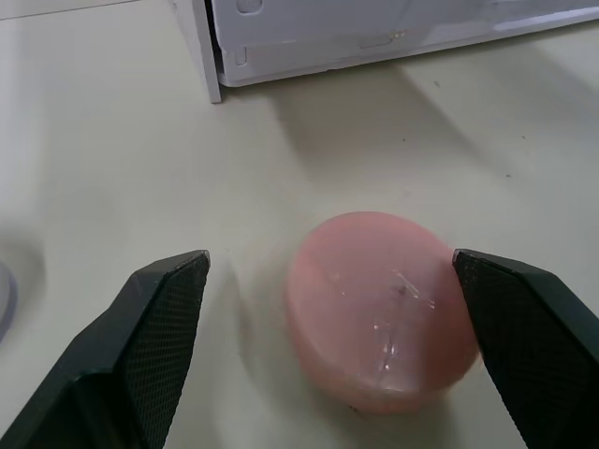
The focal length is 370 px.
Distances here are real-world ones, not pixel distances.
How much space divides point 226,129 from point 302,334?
0.350 feet

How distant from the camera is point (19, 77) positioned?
7.52 inches

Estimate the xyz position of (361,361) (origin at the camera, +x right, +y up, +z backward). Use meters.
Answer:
(0.014, -0.031, -0.082)

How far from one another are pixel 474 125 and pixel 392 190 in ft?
0.195

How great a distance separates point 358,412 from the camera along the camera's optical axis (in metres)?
0.090

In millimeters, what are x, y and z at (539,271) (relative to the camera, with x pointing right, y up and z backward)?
(49, -10, -75)

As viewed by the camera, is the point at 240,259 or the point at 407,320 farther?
the point at 240,259

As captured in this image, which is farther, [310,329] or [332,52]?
[332,52]

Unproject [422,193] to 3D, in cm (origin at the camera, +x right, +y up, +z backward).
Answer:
(4.8, 1.1, -14.1)

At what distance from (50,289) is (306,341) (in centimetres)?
8.6

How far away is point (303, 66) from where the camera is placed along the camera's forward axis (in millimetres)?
170

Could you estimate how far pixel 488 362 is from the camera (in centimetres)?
8.1

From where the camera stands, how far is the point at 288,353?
9.9 cm

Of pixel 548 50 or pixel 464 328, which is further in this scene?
pixel 548 50

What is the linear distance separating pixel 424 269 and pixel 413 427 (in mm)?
38

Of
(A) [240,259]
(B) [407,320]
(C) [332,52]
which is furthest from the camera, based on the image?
(C) [332,52]

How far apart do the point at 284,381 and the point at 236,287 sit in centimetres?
3.2

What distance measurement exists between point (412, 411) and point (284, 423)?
3.2cm

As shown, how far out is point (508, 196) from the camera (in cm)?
14.1

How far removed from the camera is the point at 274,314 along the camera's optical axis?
0.106 m

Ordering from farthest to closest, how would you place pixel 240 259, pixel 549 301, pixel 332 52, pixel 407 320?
pixel 332 52
pixel 240 259
pixel 407 320
pixel 549 301

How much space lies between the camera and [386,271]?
0.310 ft

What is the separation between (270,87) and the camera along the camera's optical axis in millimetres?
183
